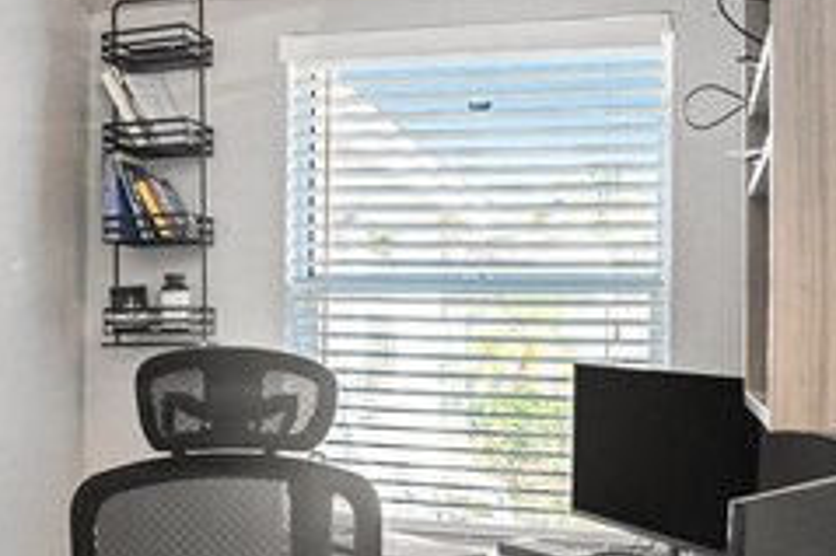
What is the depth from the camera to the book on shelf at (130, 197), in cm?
301.0
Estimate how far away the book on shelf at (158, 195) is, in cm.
303.1
